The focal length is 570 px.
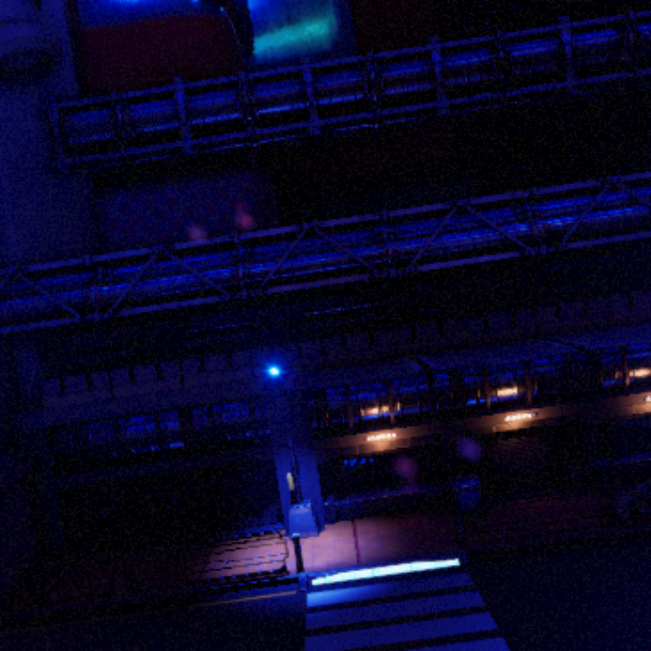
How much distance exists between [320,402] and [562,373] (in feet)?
28.9

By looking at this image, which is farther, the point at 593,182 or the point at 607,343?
the point at 593,182

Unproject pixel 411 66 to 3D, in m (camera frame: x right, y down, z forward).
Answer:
(3.32, -10.10, 22.39)

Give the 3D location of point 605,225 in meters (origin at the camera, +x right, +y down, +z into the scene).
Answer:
(9.22, -3.29, 19.05)

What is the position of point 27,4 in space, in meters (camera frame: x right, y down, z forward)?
(-9.57, -10.29, 18.11)

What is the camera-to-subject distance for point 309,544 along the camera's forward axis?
1906 cm

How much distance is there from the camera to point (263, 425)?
20.8m

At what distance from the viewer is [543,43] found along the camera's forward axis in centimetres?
2244

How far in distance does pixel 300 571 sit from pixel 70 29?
2301 centimetres

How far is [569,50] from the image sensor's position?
2208 centimetres

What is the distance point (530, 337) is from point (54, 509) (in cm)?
1821

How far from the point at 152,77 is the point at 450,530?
70.2ft

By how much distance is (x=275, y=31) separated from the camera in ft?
105

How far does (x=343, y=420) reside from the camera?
20.9 m

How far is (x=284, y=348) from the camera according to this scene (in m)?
20.4

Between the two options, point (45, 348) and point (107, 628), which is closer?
point (107, 628)

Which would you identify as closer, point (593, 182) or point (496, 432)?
point (593, 182)

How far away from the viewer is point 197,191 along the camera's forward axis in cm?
2362

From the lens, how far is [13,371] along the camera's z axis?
2105 cm

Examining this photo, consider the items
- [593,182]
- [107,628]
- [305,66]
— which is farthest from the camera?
[305,66]

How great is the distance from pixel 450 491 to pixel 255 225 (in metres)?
13.0

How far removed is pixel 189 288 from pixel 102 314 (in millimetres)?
3091

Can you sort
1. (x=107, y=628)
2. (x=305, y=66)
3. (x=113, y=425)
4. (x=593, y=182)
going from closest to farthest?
(x=107, y=628)
(x=593, y=182)
(x=113, y=425)
(x=305, y=66)
